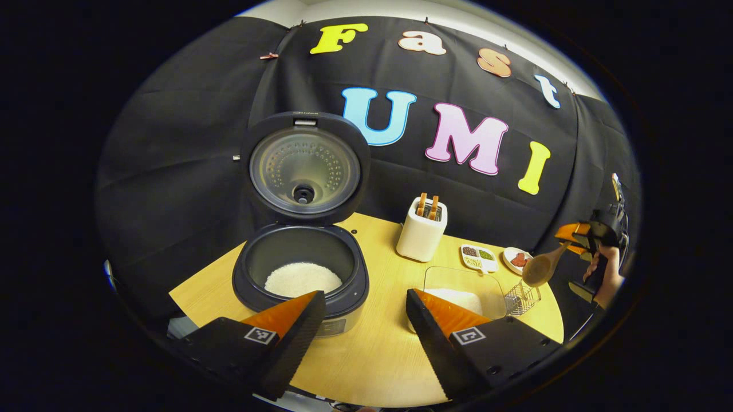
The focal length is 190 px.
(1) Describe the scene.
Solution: A wooden-topped table holds an open rice cooker with white contents, a white toaster with bread in it, a clear container and some small dishes. Behind it, a black cloth backdrop carries colourful letters spelling "Fast UMI". A gripper with black and orange jaws reaches in from the bottom, and a hand with another orange and black device holding a wooden spoon or ladle is at the right.
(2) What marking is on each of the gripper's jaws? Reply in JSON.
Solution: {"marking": "square black-and-white fiducial tag"}
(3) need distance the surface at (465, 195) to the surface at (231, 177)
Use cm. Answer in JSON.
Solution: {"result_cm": 114.6}
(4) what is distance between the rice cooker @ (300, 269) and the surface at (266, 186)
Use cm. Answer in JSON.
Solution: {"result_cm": 21.6}
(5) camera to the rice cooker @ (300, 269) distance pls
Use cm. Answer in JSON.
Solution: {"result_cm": 37.3}
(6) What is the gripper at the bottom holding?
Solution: Nothing is visible between its open jaws.
